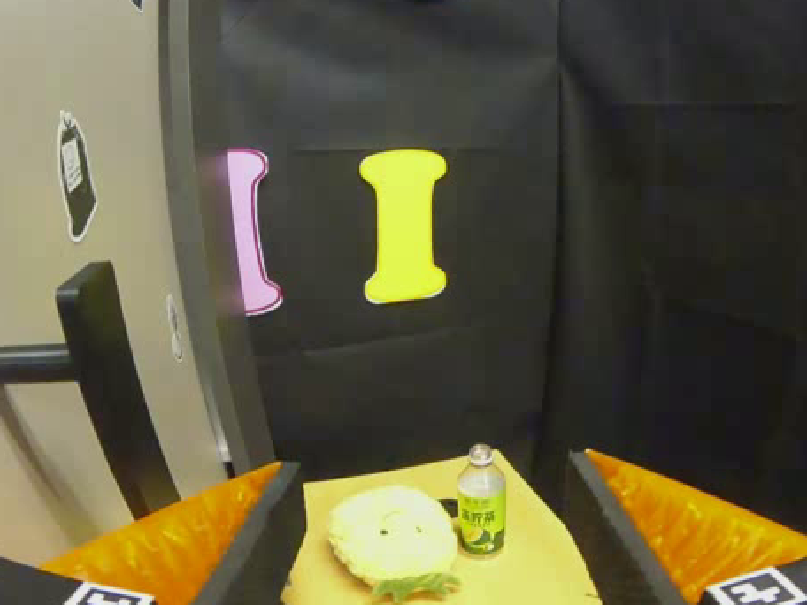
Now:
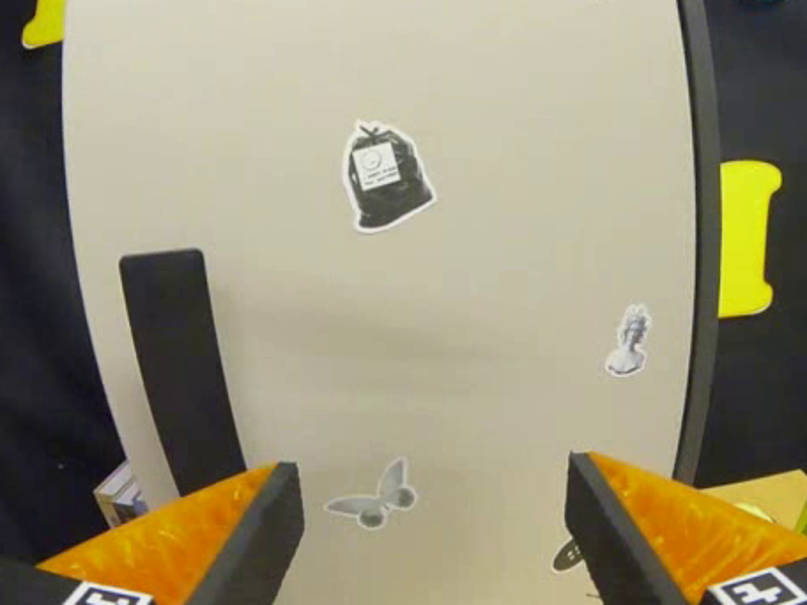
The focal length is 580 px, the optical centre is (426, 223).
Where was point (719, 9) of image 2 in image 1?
[382, 4]
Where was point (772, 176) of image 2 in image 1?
[435, 163]
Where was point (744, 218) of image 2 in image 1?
[403, 205]
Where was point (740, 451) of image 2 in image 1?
[427, 438]
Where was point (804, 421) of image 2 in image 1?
[508, 407]
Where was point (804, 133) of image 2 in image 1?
[475, 120]
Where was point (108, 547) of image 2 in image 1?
on the gripper
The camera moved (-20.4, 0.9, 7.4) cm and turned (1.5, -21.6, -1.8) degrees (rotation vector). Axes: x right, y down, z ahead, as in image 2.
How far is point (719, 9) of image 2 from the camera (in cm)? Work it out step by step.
Same point in image 1: (382, 4)
Lens distortion: too large to triangulate
Depth ≈ 84.7 cm
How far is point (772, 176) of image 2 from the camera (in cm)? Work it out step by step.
Same point in image 1: (435, 163)
Lens distortion: too large to triangulate
Depth ≈ 88.0 cm
